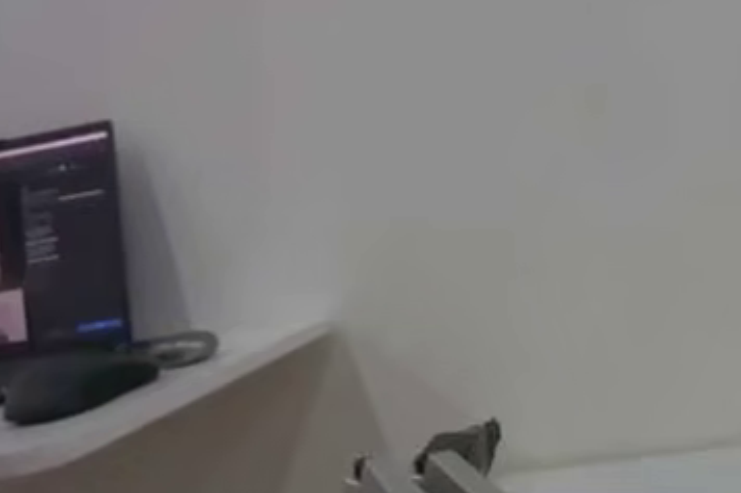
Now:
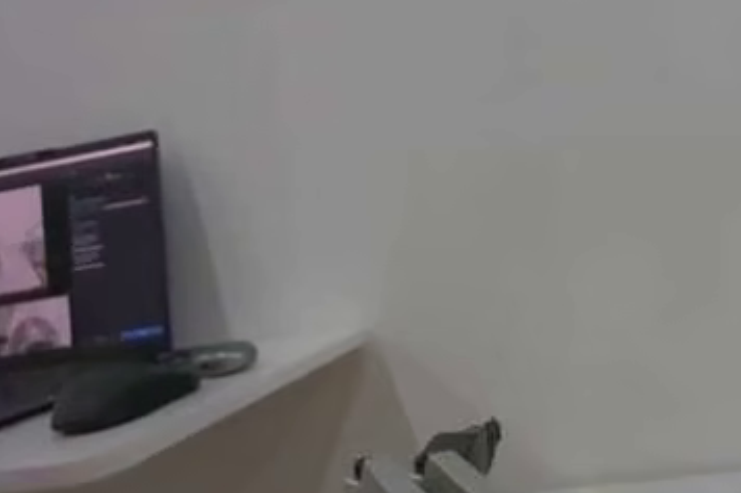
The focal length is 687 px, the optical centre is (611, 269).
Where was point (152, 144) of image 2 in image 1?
[107, 134]
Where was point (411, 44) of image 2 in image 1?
[369, 32]
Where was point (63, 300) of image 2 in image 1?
[17, 294]
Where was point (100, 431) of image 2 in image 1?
[55, 421]
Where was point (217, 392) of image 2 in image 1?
[176, 381]
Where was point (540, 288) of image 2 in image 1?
[502, 274]
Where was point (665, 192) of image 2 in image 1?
[624, 178]
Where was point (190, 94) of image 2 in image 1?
[145, 83]
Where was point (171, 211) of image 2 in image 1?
[129, 202]
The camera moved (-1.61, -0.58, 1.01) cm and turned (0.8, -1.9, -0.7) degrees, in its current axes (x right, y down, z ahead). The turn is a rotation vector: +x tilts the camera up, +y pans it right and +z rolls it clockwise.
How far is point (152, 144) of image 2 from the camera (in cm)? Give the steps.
Match in image 1: (107, 134)
Lens distortion: small
Corrected for the turn = (107, 134) rotated by (-0.8, 1.9, 0.7) degrees = (144, 141)
Parallax in x = 144 - 152 = -8 px, too small to triangulate
Depth by eye ≈ 77.1 cm
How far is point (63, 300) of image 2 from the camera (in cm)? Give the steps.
Match in image 1: (17, 294)
Lens distortion: too large to triangulate
Depth by eye ≈ 78.3 cm
